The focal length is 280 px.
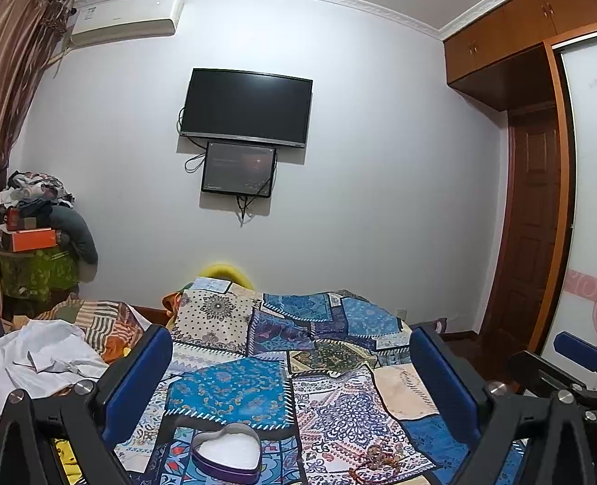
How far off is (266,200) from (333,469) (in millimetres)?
1492

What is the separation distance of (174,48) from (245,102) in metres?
0.688

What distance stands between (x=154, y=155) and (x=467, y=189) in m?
2.202

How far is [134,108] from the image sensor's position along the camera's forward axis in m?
1.415

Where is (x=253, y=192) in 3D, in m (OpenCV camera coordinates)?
(-0.248, -0.279, 1.552)

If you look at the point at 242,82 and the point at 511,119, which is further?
the point at 511,119

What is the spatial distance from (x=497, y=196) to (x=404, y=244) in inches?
41.51

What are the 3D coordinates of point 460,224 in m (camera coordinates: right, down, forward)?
(1.240, -0.140, 1.912)

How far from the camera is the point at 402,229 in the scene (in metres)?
1.827

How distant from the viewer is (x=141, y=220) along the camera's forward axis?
152.8cm

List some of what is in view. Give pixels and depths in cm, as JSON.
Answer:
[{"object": "TV", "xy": [246, 106], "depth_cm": 147.4}, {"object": "purple heart-shaped box", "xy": [226, 452], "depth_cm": 29.9}, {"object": "patchwork bedspread", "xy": [243, 378], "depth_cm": 51.9}]

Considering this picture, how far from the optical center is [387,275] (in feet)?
6.107

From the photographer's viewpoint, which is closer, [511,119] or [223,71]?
[223,71]

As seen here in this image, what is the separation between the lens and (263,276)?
171.6 centimetres

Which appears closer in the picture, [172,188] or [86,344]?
[86,344]

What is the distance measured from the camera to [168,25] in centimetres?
128.5

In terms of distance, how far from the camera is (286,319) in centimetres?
93.6

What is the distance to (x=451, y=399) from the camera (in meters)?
0.073
